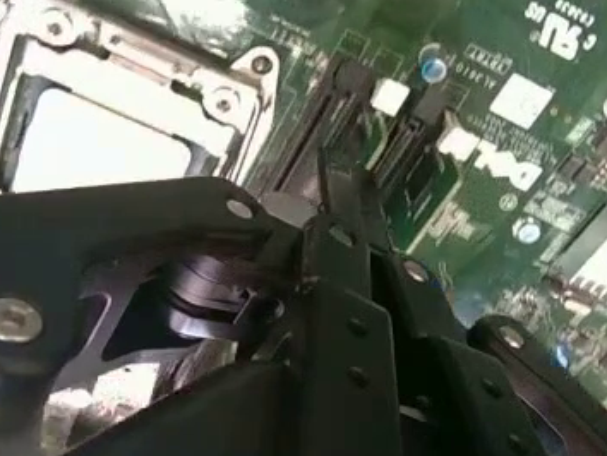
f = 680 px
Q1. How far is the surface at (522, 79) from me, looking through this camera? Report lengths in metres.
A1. 0.179 meters

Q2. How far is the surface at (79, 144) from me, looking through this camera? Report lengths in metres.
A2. 0.184 meters

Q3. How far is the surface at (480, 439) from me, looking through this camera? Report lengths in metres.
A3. 0.086 meters

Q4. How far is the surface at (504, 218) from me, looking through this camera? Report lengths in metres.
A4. 0.203 meters

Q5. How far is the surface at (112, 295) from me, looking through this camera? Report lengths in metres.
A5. 0.101 meters

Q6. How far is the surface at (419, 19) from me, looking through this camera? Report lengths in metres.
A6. 0.171 meters

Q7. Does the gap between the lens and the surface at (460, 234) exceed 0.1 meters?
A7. yes

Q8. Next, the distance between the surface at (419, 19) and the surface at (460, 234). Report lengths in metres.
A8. 0.067 meters

